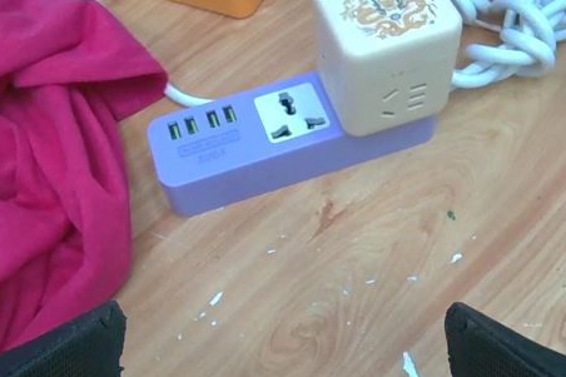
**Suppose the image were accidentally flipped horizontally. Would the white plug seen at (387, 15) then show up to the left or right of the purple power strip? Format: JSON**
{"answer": "left"}

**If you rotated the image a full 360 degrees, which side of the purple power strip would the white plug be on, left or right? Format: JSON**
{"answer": "right"}

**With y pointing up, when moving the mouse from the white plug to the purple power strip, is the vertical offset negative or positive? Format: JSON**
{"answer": "negative"}

